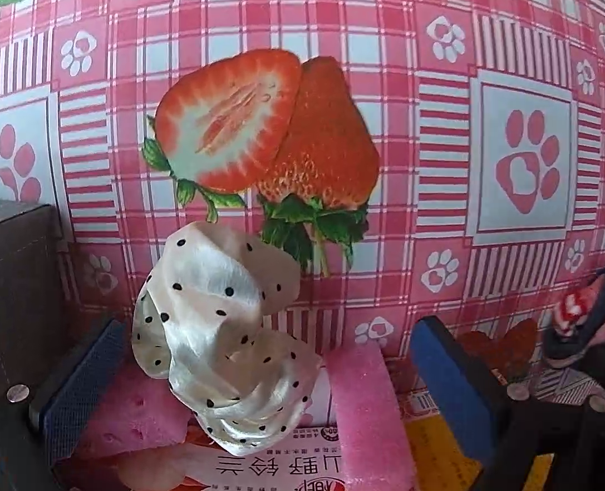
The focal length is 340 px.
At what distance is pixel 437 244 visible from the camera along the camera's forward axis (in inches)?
7.32

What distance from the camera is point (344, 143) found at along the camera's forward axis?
16.2cm

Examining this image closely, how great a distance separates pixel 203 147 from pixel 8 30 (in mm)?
153

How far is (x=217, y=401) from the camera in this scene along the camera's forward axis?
4.92 inches

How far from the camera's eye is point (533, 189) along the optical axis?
180 mm

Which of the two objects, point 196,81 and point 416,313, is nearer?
point 196,81

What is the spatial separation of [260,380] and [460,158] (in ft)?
0.493

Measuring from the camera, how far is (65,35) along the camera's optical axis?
0.123 m

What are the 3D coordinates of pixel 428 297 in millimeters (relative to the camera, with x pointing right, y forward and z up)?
(77, 198, -32)

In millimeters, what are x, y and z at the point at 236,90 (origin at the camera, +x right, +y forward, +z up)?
(-30, 148, 73)

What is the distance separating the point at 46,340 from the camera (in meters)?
0.163

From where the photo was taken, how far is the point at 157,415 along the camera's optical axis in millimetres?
163

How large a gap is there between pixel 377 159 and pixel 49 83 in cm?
18.1

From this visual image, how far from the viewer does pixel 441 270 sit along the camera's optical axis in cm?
19.2

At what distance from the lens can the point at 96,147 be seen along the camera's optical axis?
0.485 feet

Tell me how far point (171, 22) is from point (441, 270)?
0.652 ft

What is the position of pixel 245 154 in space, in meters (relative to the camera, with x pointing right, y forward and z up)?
(-0.027, 0.160, 0.044)

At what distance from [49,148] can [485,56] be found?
24.6 cm

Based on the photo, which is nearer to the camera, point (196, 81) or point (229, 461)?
point (196, 81)

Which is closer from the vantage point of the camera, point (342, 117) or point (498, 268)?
point (342, 117)

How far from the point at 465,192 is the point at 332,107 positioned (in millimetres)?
88
